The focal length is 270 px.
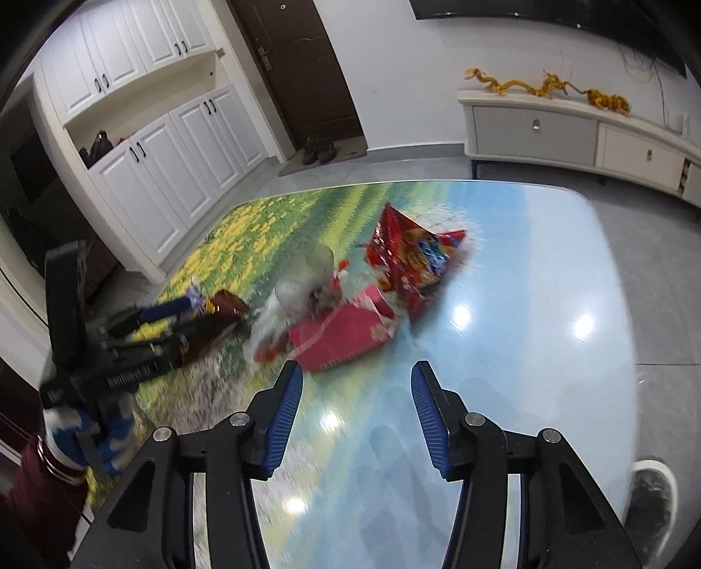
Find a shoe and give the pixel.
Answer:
(652, 495)

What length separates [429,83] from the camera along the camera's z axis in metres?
1.01

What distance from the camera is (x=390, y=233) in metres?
0.18

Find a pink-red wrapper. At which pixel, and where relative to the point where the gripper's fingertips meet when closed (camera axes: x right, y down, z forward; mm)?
(346,328), offset (-7, -18, 34)

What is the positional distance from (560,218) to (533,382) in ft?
0.58

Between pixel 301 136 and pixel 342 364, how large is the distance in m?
2.55

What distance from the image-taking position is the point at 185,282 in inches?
13.90

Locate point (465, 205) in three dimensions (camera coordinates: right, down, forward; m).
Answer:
(0.115, -0.098, 0.257)

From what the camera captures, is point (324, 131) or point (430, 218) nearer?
point (430, 218)

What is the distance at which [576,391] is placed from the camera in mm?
118

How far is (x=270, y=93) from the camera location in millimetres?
1813

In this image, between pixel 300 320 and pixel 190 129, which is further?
pixel 190 129

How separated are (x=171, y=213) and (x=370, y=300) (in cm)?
191.3

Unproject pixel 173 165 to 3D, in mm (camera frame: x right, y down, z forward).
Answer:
(-1263, -919, 1382)

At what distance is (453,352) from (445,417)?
0.328ft

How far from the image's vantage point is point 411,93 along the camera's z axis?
3.594 feet

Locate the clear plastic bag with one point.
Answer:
[307,280]

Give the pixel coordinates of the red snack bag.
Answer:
[411, 263]

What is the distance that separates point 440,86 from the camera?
3.283 feet

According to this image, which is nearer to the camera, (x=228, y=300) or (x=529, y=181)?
(x=228, y=300)

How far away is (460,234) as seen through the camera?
20.6 centimetres
